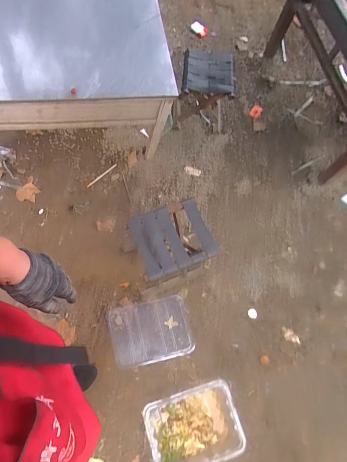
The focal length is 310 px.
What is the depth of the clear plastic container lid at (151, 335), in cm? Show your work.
Endpoints: (111, 340), (189, 322)
Real size ≈ 32.8 cm
Size in the image = √((189 - 111)² + (340 - 322)²) = 80 px
Distance from the camera = focal length · real size / size in the image = 310 · 32.8 / 80 = 127.1 cm
